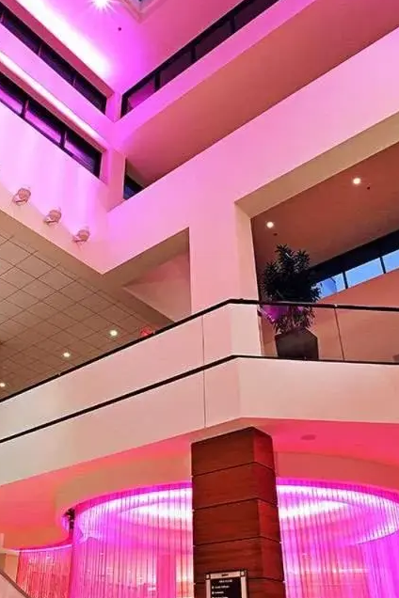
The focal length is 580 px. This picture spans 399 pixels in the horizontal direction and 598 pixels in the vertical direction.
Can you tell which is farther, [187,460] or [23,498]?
[23,498]

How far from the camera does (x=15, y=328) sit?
1200 cm

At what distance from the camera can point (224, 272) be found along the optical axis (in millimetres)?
8611

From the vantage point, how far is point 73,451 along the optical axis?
25.8 feet

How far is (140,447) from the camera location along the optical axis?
7.15m

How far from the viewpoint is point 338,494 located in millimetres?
7527

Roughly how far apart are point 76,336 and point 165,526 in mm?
5363

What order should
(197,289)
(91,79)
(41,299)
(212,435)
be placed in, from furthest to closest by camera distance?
(91,79)
(41,299)
(197,289)
(212,435)

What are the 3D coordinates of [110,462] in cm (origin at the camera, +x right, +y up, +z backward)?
(-119, -218, -761)

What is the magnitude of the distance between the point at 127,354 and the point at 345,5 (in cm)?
740

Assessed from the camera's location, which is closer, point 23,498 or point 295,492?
point 295,492

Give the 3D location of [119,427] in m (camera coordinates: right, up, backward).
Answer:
(-1.06, -1.68, -7.46)

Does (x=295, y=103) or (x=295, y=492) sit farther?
(x=295, y=103)

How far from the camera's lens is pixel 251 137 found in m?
9.36

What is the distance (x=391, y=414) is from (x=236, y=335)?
1.93 metres

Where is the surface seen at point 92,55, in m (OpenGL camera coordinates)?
(-2.41, 5.42, -13.10)

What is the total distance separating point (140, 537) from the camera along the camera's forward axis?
8.11 m

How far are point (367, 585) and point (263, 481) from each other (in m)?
2.10

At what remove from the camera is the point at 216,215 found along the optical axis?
9259mm

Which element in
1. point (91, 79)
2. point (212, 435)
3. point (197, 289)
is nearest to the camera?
point (212, 435)

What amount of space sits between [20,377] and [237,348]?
864cm

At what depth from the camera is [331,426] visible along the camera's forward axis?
6.57 m

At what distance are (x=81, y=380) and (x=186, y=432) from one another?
7.43 ft
